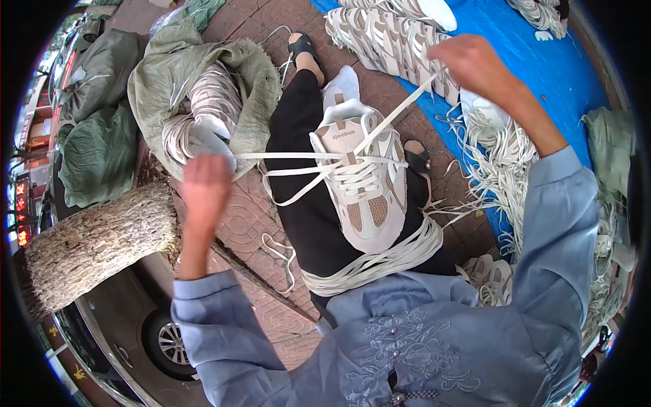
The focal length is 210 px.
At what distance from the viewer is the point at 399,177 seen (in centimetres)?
32.0

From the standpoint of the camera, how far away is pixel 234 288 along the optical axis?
1.032ft

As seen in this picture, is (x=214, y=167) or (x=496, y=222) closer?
(x=214, y=167)

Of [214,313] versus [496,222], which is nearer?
[214,313]

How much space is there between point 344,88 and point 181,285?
0.65 m

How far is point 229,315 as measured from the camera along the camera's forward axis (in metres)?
0.29

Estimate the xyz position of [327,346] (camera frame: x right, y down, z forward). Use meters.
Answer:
(0.001, 0.207, 0.248)

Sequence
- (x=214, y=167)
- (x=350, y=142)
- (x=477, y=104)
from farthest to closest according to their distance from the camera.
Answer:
(x=477, y=104)
(x=350, y=142)
(x=214, y=167)

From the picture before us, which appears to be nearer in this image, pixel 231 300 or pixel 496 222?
pixel 231 300

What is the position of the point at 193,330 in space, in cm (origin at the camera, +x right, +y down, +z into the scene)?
(-19.6, 18.9, 21.6)

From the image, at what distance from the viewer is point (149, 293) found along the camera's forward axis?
1.29 meters

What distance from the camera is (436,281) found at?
1.022 ft

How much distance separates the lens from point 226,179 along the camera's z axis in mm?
263

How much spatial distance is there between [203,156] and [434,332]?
0.37 m

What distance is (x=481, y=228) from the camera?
2.082 feet

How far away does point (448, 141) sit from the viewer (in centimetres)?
58.6

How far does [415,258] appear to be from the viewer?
326mm

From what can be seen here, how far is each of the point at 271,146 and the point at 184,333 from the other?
34.3 centimetres

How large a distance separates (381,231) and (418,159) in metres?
0.40

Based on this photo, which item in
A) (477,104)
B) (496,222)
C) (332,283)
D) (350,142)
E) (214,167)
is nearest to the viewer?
(214,167)

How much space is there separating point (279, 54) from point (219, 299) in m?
0.77

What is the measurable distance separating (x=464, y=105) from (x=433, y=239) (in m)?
0.51

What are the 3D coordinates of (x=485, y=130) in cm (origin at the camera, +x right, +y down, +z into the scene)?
(53.3, -24.2, 51.6)
